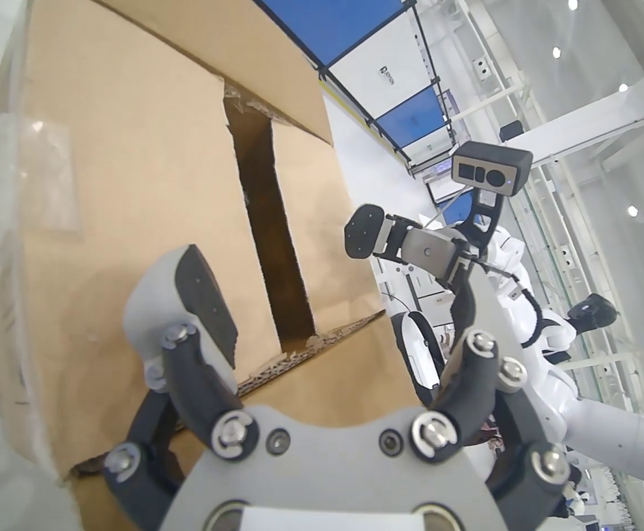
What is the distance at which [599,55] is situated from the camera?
177.60 inches

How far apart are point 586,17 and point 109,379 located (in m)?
8.783

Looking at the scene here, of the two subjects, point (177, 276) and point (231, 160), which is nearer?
point (177, 276)

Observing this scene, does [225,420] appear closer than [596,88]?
Yes

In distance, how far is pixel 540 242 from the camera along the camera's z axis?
6.315 m

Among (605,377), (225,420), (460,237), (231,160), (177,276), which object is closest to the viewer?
(225,420)

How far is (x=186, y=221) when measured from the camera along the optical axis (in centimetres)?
15.5

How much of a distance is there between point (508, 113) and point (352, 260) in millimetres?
7528

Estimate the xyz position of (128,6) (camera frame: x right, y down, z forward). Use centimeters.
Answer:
(-12.3, -16.3, 15.2)

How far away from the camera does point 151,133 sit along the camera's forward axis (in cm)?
14.9

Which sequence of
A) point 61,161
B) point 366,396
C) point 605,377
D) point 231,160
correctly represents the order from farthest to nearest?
1. point 605,377
2. point 366,396
3. point 231,160
4. point 61,161

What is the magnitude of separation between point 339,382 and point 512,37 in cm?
807.4

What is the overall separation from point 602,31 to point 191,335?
28.891 ft

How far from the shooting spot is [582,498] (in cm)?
416.9

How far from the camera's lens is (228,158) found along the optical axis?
0.191 metres

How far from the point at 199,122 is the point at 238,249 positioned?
9.0 centimetres

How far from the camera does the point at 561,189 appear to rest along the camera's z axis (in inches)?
238.81

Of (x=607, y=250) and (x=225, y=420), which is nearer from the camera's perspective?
(x=225, y=420)

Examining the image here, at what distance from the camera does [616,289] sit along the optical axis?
5661 millimetres

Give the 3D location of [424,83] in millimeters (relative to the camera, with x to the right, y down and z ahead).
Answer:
(1398, -2505, 3437)

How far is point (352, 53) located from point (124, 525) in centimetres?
356.5

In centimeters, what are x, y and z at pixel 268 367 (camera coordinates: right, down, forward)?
(-3.4, 6.5, 17.4)

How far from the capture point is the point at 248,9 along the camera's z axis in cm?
25.2
